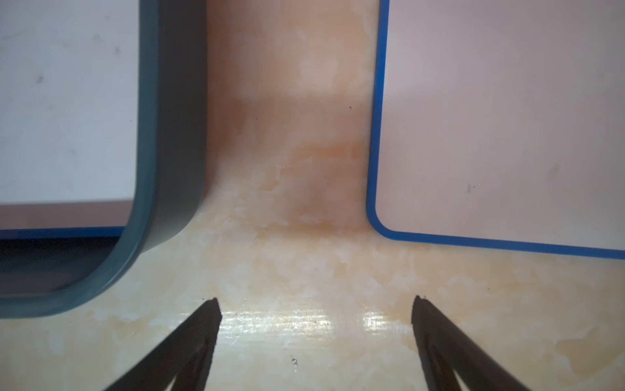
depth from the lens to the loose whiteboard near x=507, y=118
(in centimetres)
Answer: about 14.9 cm
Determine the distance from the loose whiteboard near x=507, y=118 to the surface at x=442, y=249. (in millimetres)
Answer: about 94 mm
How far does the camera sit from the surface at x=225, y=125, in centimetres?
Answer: about 15.5 cm
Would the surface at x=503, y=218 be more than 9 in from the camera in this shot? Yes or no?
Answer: no
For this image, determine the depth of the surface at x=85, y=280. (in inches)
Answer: about 3.3 in
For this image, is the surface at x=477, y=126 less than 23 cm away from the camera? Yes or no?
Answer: yes
